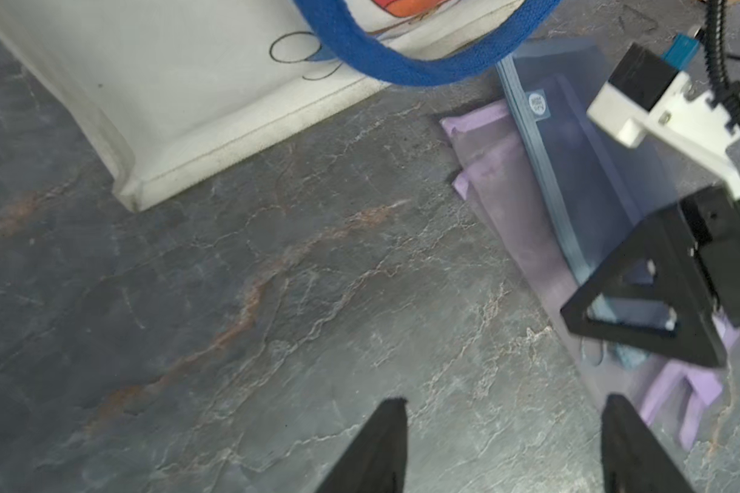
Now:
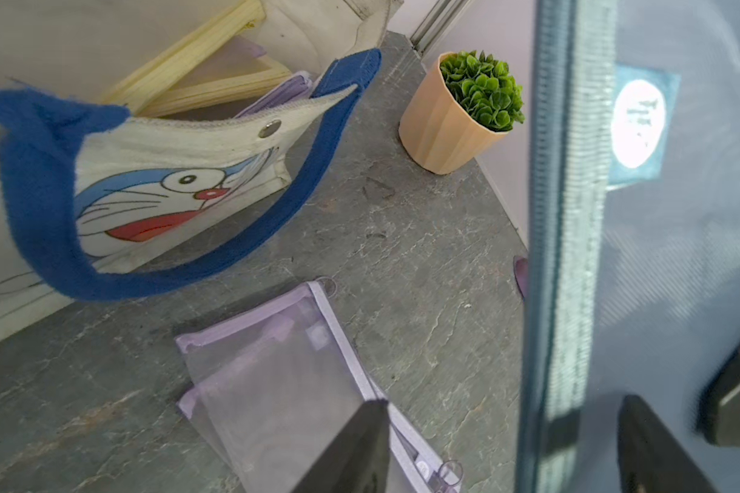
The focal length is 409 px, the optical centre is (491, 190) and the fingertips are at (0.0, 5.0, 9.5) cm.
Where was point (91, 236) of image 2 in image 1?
out of view
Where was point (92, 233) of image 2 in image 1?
out of view
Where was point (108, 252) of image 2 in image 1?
[369, 24]
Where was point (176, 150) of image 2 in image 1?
out of view
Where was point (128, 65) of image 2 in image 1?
out of view
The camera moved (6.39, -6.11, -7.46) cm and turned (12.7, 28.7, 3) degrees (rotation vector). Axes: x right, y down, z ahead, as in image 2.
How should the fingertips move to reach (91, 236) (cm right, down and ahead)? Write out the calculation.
Match in image 1: out of view, so can't triangulate
Depth by eye ~ 20.3 cm
Right of the camera ~ -20.0 cm
Down from the camera ~ 2.2 cm
Offset = (right, down, depth) - fingertips = (-20.0, 2.2, 20.3) - (0.0, 5.0, 9.5) = (-20.0, -2.8, 10.8) cm
Between the fingers? no
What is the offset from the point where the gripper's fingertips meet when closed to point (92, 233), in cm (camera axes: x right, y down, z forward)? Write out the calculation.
Match in image 1: out of view, so can't triangulate
Depth by eye ~ 20.0 cm
Right of the camera ~ -19.7 cm
Down from the camera ~ 2.0 cm
Offset = (right, down, depth) - fingertips = (-19.7, 2.0, 20.0) - (0.0, 5.0, 9.5) = (-19.7, -3.0, 10.5) cm
Between the fingers? no
